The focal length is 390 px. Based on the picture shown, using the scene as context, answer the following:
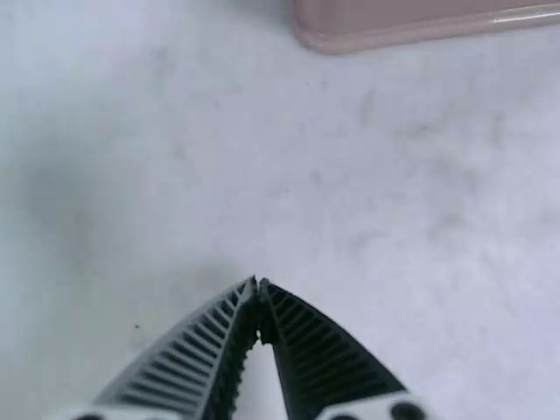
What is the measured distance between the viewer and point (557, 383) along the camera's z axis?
0.14m

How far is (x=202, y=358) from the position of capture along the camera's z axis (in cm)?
9.3

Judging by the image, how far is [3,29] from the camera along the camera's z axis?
200mm

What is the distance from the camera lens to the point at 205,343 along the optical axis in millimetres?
97

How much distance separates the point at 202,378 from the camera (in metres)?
0.09

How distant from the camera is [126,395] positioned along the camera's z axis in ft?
0.27

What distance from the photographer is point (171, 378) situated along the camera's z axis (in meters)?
0.09
